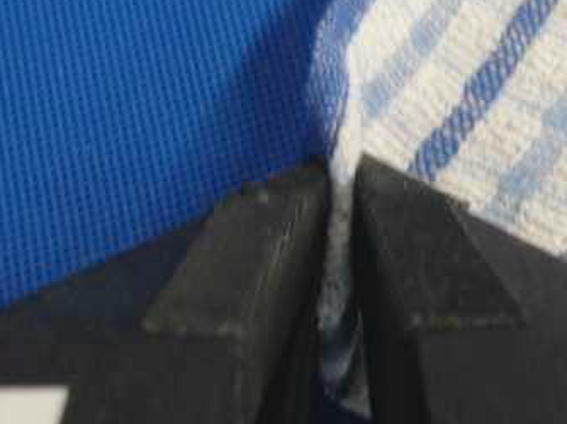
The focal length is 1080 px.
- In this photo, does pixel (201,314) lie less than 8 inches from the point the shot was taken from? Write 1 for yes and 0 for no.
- 1
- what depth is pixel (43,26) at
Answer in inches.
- The depth is 7.1 inches.
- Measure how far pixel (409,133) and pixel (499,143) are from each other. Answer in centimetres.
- Around 1.4 centimetres.
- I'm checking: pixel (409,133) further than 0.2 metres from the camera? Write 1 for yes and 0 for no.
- 0
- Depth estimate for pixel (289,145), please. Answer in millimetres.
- Around 173 millimetres.
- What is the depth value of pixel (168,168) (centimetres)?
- Pixel (168,168) sits about 17.3 centimetres away.
